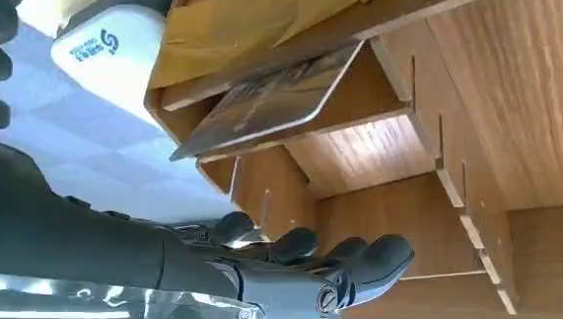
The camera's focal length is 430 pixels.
Prompt: Taking depth into account, what's the distance between point <356, 91> and the card near <268, 104>?
Options: 40 mm | 23 mm
Response: 40 mm

Prompt: Find which of point <516, 241> and the card near <268, 104> lies farther from the camera.
Options: point <516, 241> | the card near <268, 104>
Response: point <516, 241>

Prompt: Has point <314, 79> got more than 200 mm of space between it and the camera?
Options: No | Yes
Response: No

Prompt: I'm wondering how far point <243, 110> is from point <465, 259>.
Options: 267 mm | 123 mm
Response: 123 mm

Prompt: Point <356, 91> is how far from the camera?
Options: 143 mm | 312 mm | 66 mm | 30 mm
Response: 143 mm

Prompt: Estimate how far from the lens point <465, 259> is.
Options: 184 mm | 91 mm
Response: 184 mm

Prompt: Distance between point <272, 98> and point <453, 307> please
Options: 101 mm | 388 mm | 248 mm | 158 mm
Response: 158 mm

